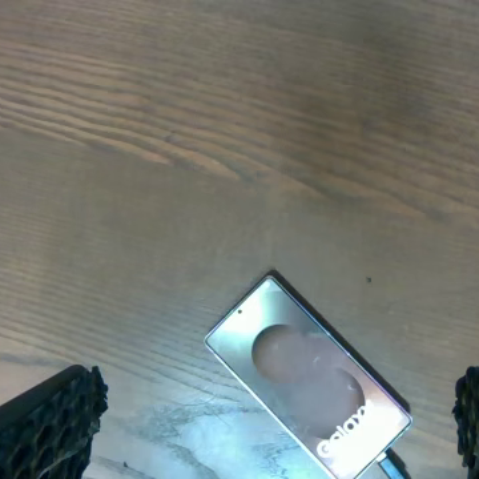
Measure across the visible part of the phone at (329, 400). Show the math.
Real size ~ 16.4 cm
Edges: (236, 303), (381, 454)
Size in pixels = sqrt((381 - 236)**2 + (454 - 303)**2) = 209 px
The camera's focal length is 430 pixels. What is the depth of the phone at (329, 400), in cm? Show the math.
Depth = focal length * real size / size in pixels = 430 * 16.4 / 209 = 33.7 cm
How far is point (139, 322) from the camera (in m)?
0.358
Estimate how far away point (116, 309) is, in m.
0.360
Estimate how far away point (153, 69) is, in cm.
38.0
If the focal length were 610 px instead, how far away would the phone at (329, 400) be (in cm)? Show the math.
Depth = focal length * real size / size in pixels = 610 * 16.4 / 209 = 47.9 cm
